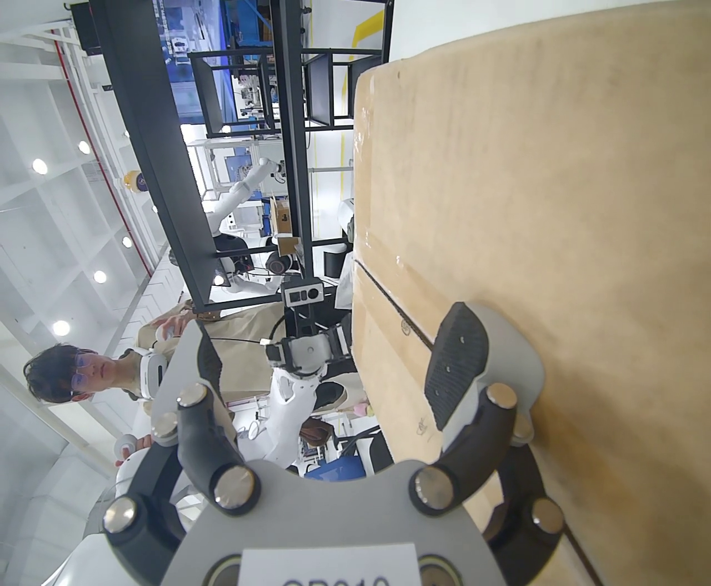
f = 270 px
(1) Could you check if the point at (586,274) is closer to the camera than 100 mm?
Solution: Yes
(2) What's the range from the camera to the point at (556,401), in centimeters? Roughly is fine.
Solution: 8 cm
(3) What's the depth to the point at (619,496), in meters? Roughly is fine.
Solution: 0.06 m
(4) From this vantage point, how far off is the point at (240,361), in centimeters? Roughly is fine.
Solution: 85 cm
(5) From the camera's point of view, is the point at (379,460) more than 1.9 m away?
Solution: No
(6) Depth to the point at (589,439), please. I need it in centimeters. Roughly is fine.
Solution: 7 cm
